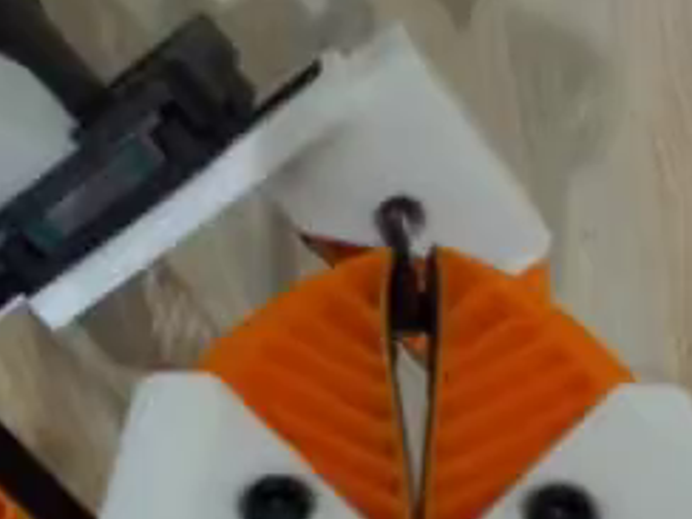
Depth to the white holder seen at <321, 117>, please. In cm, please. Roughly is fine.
19 centimetres
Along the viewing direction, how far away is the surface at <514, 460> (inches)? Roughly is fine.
6 inches
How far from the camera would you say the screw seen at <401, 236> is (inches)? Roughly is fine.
8 inches
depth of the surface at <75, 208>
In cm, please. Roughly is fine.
19 centimetres
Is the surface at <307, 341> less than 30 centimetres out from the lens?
yep
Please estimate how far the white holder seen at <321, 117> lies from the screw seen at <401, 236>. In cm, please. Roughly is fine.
3 centimetres
